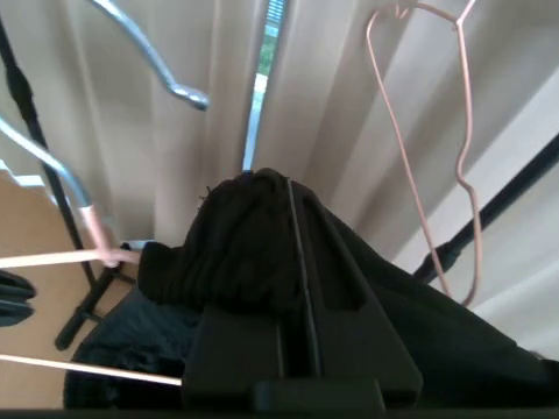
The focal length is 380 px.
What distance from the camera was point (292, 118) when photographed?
706 millimetres

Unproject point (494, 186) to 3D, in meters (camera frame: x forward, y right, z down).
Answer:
(0.654, 0.357, -0.038)

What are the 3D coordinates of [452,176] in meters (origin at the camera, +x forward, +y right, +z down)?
(0.675, 0.298, -0.057)

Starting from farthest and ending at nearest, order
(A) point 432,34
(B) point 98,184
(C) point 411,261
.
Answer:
(B) point 98,184 → (C) point 411,261 → (A) point 432,34

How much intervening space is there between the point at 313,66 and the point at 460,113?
0.778ft

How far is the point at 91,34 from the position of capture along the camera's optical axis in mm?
674

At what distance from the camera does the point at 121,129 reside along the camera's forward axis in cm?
84.8

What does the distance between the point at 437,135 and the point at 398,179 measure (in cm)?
12.2

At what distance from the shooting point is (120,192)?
3.471ft

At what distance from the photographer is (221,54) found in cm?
63.3

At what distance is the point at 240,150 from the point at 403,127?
0.328 m

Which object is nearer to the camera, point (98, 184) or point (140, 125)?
point (140, 125)

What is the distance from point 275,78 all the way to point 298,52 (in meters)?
0.067

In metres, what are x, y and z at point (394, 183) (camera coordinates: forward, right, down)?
(0.751, 0.222, -0.051)

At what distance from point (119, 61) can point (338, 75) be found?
0.419 metres

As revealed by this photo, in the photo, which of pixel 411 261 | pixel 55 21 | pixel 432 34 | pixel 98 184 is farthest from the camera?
pixel 98 184

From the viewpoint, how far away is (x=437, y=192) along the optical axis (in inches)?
27.95

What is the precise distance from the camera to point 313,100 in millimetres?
662

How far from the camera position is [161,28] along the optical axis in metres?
0.626

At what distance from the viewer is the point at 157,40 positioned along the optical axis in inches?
25.33

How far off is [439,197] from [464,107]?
183mm

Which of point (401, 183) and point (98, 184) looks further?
point (98, 184)
